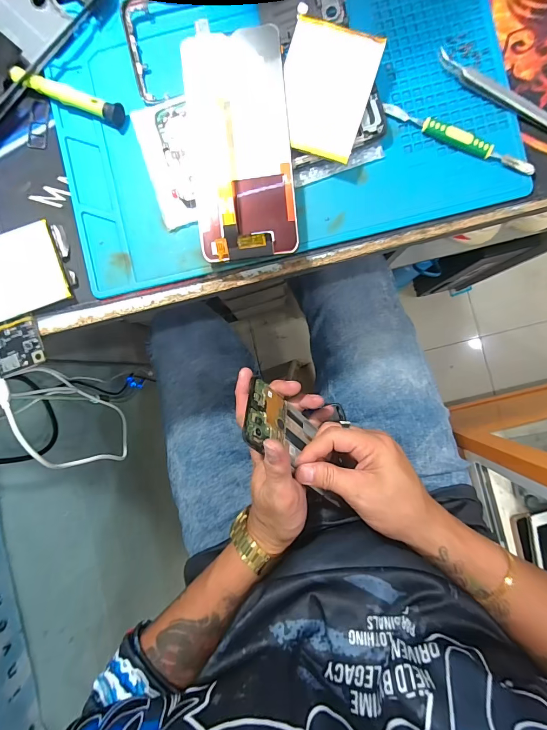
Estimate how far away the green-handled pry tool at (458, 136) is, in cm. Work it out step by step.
Edge pixels: (382, 107), (534, 170)
Actual size across the view ≈ 12.2 cm
Apparent size = sqrt((534 - 382)^2 + (170 - 107)^2) = 165 px
Focal length ≈ 350 px
Depth = focal length * actual size / apparent size = 350 * 12.2 / 165 = 25.9 cm
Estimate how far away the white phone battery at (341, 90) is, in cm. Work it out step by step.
Edge pixels: (343, 27), (306, 153)
Actual size across the view ≈ 9.3 cm
Apparent size = sqrt((343 - 306)^2 + (153 - 27)^2) = 131 px
Depth = focal length * actual size / apparent size = 350 * 9.3 / 131 = 24.8 cm
